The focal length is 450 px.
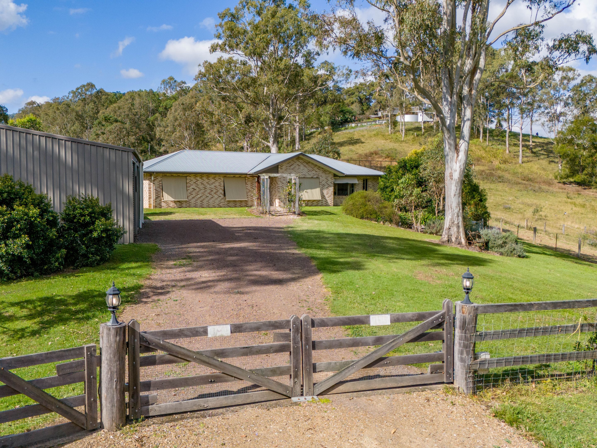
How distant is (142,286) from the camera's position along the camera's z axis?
31.8 feet

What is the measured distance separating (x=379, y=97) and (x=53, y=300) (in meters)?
63.9

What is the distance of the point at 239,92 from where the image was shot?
140ft

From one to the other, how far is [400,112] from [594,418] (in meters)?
70.0

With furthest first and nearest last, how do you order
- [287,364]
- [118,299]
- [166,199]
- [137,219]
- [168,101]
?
[168,101] → [166,199] → [137,219] → [287,364] → [118,299]

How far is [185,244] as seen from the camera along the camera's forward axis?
586 inches

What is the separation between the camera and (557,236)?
2907 cm

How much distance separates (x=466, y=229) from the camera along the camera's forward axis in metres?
20.9

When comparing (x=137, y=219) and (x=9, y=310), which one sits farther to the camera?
(x=137, y=219)

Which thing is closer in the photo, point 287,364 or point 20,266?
point 287,364

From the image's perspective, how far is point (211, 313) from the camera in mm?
8254

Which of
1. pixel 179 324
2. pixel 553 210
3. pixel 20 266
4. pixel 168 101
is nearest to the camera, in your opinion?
pixel 179 324

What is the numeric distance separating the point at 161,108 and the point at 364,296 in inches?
2322

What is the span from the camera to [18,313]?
7703 millimetres

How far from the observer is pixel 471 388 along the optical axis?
567cm

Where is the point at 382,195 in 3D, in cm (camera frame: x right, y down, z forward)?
(472, -162, 2571)

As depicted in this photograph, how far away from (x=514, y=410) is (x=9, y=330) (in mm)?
7385

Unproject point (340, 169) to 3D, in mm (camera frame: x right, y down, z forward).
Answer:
(3054, -4020, 33620)

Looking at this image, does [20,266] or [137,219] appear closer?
[20,266]

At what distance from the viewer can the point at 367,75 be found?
21.0 meters

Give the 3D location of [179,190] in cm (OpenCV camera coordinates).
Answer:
(-794, -223, 2942)

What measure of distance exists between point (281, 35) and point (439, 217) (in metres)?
25.5

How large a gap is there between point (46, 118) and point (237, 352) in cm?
6891
